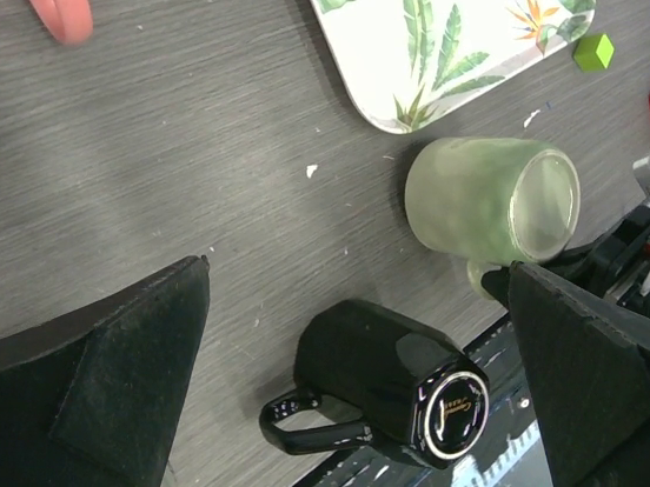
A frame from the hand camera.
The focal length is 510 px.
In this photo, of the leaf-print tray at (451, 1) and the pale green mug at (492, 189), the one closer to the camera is the pale green mug.
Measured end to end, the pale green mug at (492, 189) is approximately 11.6 centimeters.
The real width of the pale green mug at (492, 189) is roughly 8.2 centimeters.
